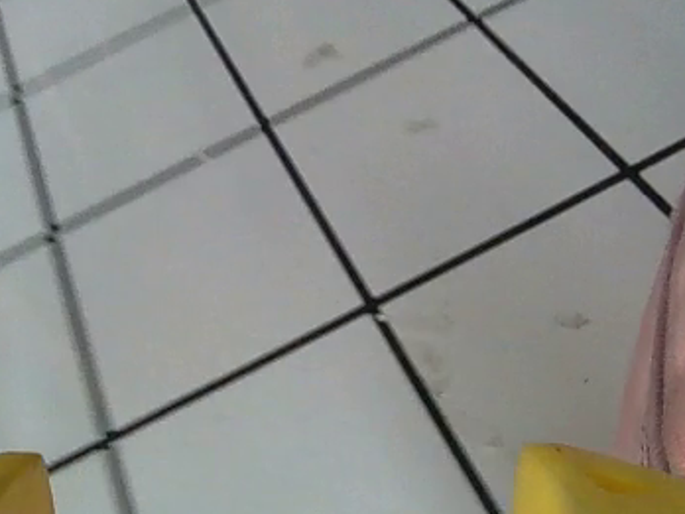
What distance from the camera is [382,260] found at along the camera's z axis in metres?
0.28

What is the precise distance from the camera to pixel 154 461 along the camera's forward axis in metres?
0.25

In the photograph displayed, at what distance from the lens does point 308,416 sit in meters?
0.25

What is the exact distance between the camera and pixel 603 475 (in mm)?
86

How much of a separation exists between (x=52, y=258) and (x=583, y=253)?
0.20 meters

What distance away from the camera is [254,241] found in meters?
0.29

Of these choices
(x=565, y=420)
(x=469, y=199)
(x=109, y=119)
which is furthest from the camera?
(x=109, y=119)

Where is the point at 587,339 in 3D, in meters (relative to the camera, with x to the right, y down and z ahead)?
(0.074, 0.025, 0.247)

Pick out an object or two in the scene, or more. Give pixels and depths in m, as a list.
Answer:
- white tiled table (225, 215): 0.302 m

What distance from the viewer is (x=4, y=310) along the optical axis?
0.30 meters

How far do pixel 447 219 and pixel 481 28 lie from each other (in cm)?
10.0

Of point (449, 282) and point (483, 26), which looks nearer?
point (449, 282)

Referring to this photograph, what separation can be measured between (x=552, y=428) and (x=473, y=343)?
0.114 ft

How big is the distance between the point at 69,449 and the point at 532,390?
0.15 m

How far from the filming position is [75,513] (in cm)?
24.9

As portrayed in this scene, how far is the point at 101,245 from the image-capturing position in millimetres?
307

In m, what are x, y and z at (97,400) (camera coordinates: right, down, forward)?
(-0.086, 0.050, 0.269)

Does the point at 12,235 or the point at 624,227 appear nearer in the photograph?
the point at 624,227
